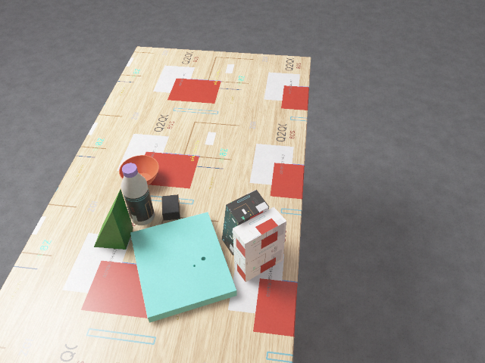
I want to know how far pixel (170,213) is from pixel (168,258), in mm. 117
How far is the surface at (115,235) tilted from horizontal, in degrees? 90
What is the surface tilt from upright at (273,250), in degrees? 0
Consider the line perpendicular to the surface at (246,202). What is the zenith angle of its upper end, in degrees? 11
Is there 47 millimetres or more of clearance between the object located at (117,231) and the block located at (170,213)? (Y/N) Y
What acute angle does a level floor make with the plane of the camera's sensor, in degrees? 43
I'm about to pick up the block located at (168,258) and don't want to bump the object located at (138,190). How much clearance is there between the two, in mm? 26
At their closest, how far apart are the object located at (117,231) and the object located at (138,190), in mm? 10
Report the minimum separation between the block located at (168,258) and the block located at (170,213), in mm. 16
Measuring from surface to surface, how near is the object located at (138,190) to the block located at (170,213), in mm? 20
